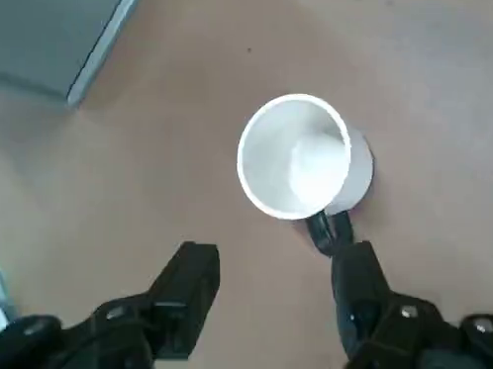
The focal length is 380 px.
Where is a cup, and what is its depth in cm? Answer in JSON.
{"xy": [304, 161], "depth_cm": 37.5}
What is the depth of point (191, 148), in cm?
44.1
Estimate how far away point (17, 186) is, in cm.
56.4
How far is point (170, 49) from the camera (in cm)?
48.8
